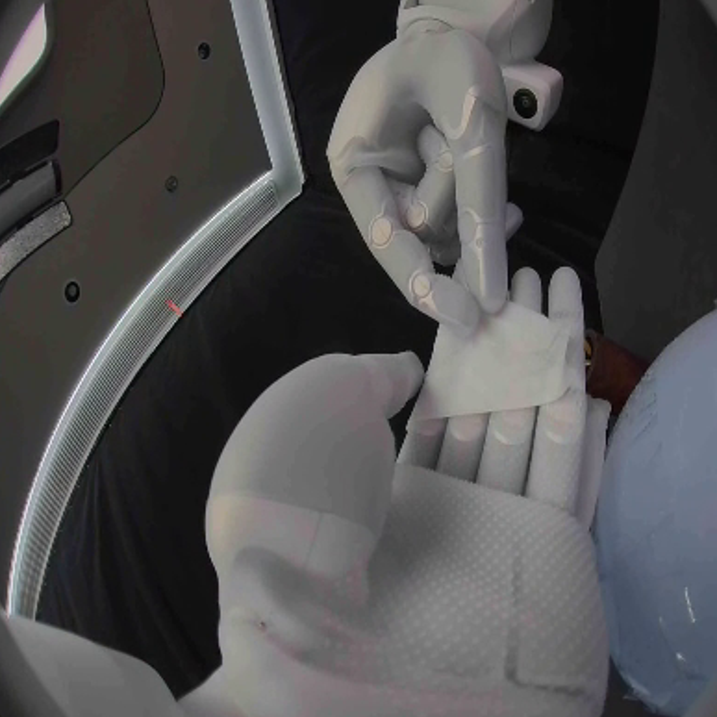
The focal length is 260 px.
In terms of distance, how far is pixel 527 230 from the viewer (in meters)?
0.84

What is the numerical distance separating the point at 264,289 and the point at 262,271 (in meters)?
0.12

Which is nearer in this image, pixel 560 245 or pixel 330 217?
pixel 560 245

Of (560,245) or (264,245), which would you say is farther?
(264,245)

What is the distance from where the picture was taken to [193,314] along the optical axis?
1.20 meters

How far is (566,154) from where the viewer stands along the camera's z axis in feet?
2.05

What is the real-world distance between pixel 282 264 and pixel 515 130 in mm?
1172

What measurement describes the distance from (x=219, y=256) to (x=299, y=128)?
80.6cm

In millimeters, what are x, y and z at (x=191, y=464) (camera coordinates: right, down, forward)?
(-654, 330, 836)

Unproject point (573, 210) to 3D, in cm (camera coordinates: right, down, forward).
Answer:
(89.5, -50.0, 73.5)

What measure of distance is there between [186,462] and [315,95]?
1.57 meters

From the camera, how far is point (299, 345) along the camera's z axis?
37.84 inches

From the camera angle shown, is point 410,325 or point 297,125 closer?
point 410,325

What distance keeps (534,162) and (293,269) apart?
1149 millimetres

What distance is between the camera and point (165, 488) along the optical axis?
31.69 inches

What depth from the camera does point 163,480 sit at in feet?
2.69

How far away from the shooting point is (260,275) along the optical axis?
1211 millimetres

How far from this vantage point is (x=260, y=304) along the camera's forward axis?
1.11 metres

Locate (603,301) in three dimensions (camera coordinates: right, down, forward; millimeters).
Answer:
(528, -97, 375)

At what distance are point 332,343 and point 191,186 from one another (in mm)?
980

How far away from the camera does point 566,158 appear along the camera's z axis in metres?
0.63
